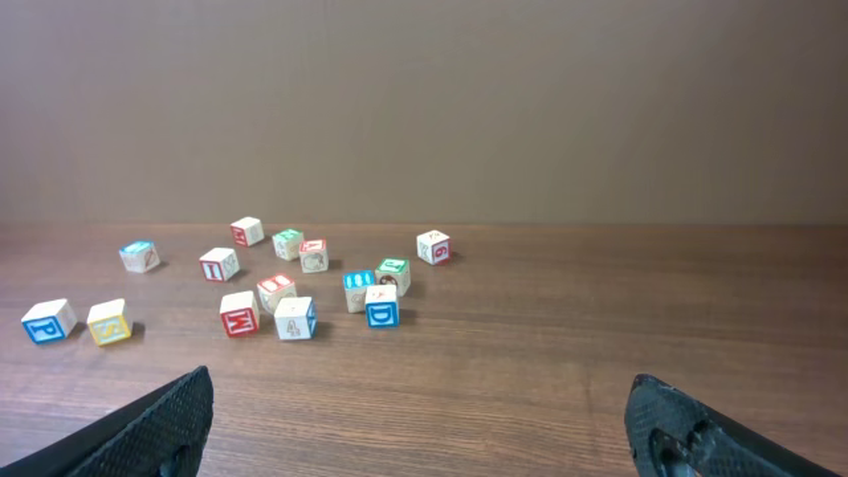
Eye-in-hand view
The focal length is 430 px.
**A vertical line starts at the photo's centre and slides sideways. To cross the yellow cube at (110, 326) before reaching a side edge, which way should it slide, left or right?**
left

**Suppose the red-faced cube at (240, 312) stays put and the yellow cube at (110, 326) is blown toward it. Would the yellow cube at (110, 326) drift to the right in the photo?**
yes

